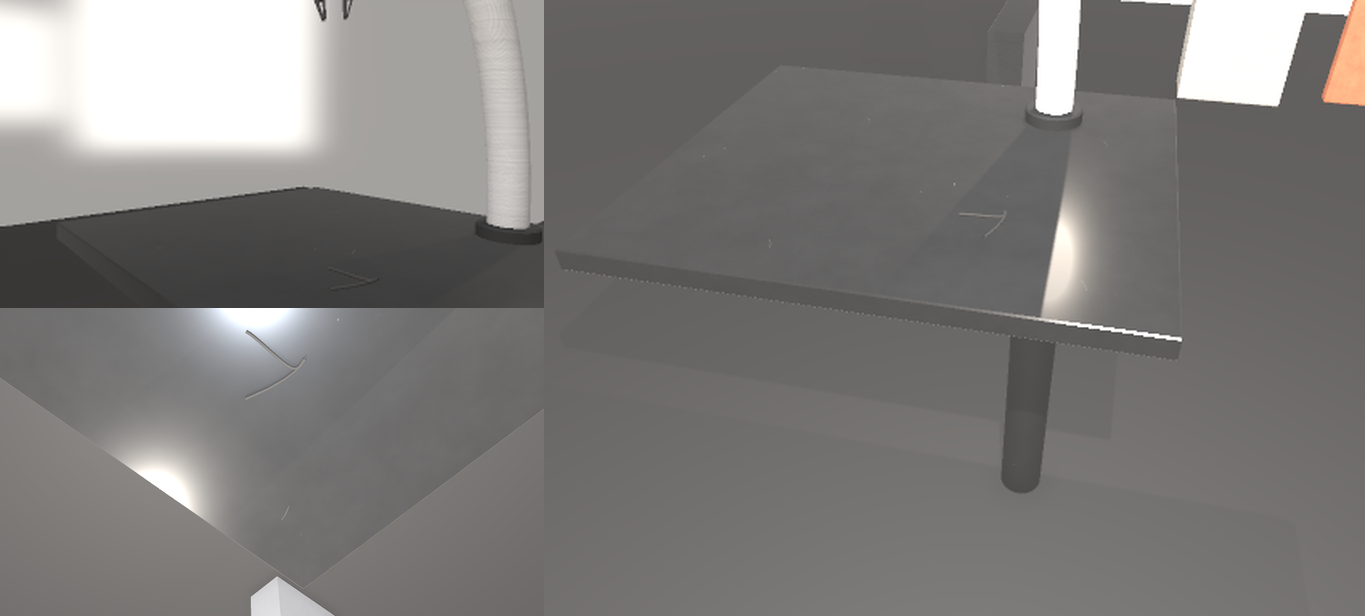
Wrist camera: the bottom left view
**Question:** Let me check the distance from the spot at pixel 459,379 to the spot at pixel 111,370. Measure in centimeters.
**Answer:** 32.5 centimeters

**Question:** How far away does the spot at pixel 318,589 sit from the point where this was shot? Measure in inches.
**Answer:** 68.5 inches

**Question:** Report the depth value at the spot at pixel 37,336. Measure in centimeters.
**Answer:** 34.0 centimeters

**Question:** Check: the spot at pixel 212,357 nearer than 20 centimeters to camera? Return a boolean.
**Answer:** False

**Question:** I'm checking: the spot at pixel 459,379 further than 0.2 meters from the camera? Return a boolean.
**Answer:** True

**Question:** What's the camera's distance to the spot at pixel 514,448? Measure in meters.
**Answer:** 1.442 meters

